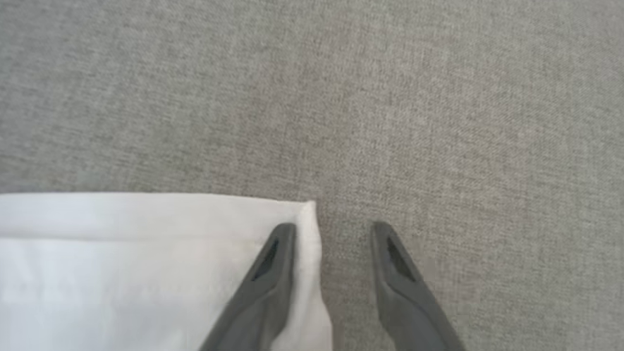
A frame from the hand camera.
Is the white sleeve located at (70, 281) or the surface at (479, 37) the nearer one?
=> the white sleeve located at (70, 281)
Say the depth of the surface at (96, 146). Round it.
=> 10 cm
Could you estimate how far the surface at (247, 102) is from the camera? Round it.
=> 11 cm
